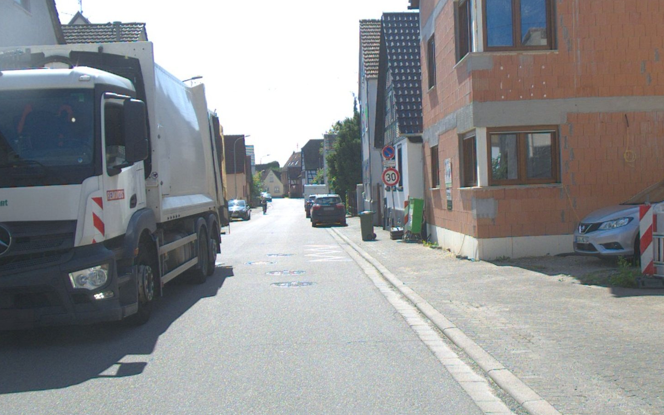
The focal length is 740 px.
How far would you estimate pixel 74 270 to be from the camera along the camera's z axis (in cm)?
848

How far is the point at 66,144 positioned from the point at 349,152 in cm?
4233

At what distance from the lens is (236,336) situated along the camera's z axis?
8423mm

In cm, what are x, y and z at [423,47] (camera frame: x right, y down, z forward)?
(286, -474, 2289)

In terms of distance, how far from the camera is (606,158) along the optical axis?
15679 mm

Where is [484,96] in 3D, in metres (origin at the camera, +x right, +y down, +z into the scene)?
(3.23, -2.24, 15.60)

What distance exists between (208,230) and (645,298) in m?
8.23

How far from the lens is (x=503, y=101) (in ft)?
51.2

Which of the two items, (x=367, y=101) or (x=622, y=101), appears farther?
(x=367, y=101)

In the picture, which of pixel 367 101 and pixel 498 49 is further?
pixel 367 101

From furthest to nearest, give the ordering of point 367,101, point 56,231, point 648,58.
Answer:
point 367,101, point 648,58, point 56,231

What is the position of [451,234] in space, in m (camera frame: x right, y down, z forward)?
(3.10, 0.67, 19.07)

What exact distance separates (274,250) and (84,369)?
14807mm

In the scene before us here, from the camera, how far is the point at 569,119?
1565 centimetres

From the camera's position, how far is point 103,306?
851 centimetres

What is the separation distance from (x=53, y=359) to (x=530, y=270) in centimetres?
857

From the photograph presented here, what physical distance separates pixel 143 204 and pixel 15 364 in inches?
107

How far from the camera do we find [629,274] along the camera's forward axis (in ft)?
36.8

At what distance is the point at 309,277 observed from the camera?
562 inches

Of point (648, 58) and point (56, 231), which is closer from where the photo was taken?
point (56, 231)

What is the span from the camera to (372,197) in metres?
35.4

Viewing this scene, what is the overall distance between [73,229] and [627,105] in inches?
469

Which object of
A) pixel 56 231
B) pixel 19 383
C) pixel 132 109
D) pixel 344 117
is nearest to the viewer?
pixel 19 383
